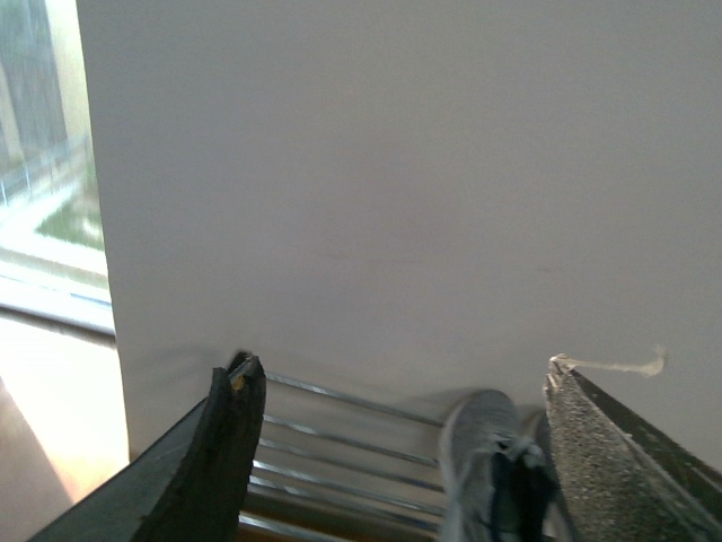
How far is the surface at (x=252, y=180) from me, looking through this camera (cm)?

Depth: 46.3 centimeters.

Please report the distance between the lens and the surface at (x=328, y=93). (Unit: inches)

It's 16.1 inches away.

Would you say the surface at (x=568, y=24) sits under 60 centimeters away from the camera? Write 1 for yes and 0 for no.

1

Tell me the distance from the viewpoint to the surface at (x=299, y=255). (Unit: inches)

It's roughly 20.0 inches from the lens.

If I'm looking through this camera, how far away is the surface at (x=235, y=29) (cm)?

The depth is 38.9 centimeters.

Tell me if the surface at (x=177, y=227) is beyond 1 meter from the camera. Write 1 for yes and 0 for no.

0

